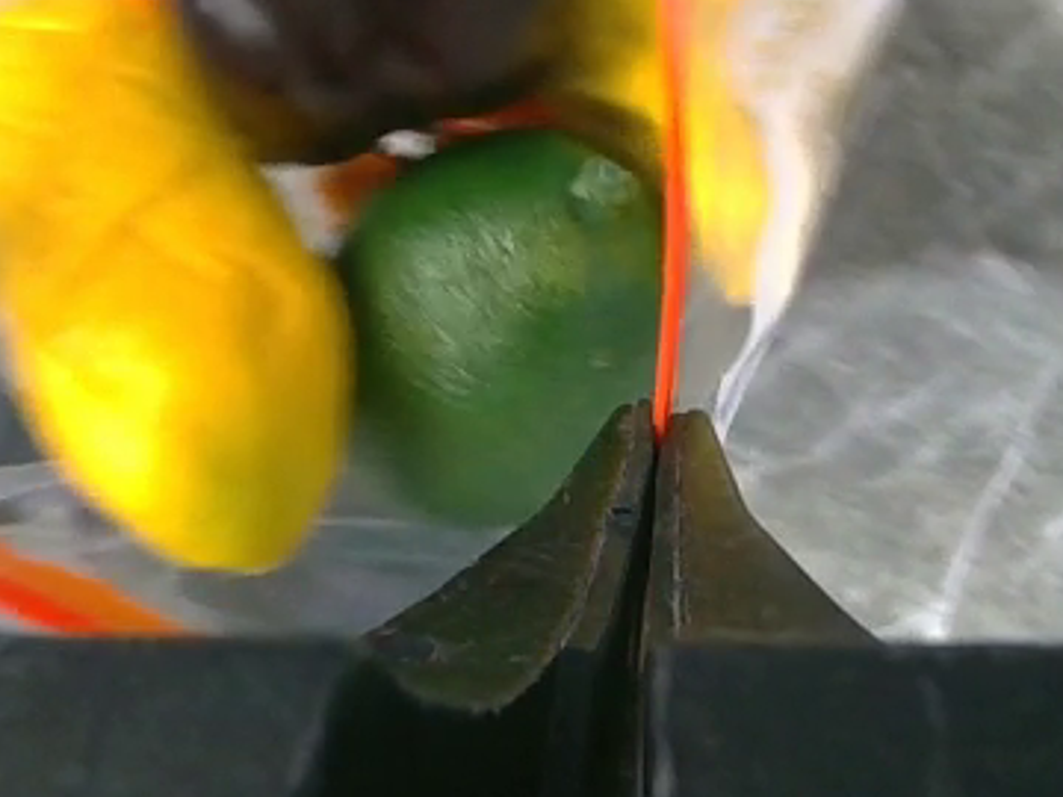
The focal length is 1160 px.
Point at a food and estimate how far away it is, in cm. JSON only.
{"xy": [497, 273], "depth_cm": 19.9}
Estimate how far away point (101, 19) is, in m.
0.201
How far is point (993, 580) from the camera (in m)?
0.321
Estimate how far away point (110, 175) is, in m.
0.189
